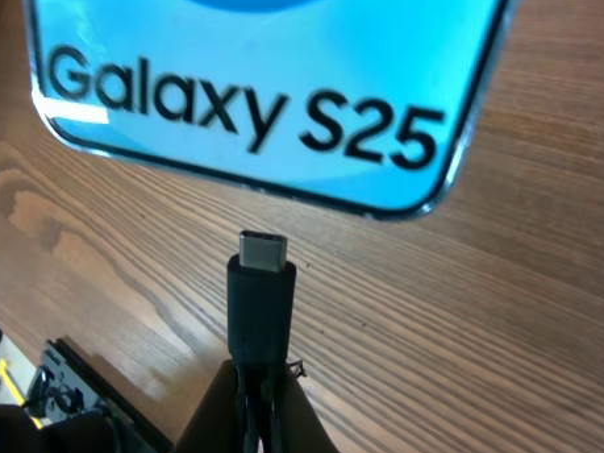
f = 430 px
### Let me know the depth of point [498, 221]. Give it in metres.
0.294

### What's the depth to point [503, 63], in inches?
11.9

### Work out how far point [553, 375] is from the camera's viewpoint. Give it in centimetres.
27.3

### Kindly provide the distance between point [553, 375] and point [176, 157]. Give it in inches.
11.3

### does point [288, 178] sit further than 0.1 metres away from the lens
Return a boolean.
False

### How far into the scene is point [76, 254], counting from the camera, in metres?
0.485

